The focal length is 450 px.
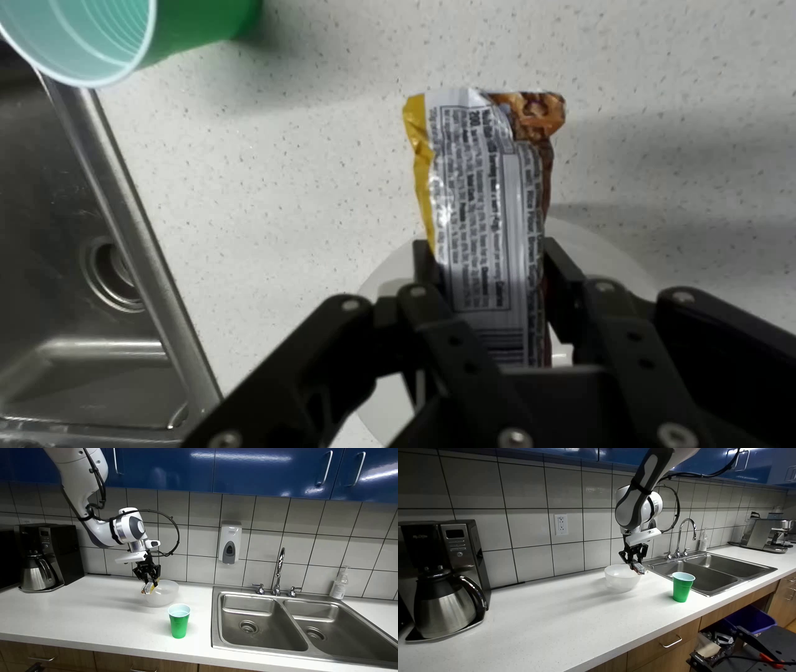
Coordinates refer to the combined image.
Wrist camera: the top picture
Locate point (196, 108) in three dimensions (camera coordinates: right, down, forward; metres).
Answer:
(-0.151, -0.082, 0.334)

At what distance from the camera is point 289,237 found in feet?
1.182

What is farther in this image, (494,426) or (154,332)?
(154,332)

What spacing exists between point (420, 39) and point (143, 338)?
582 millimetres

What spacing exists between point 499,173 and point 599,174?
0.180 metres

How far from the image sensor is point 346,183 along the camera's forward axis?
0.330 metres

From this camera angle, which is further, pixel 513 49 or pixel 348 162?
pixel 348 162

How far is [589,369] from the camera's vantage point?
0.093 metres

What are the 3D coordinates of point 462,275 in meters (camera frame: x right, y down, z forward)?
(0.018, 0.017, 0.139)

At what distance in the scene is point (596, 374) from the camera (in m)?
0.091

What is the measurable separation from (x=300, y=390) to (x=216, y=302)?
348 millimetres

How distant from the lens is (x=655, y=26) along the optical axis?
0.249 meters

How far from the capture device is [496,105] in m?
0.141

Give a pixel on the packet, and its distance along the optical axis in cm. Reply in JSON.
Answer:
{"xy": [481, 187], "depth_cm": 13.6}

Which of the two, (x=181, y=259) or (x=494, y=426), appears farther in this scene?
(x=181, y=259)

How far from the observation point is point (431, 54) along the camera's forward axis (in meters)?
0.282

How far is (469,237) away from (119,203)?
0.363m

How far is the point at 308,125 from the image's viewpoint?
1.046 ft
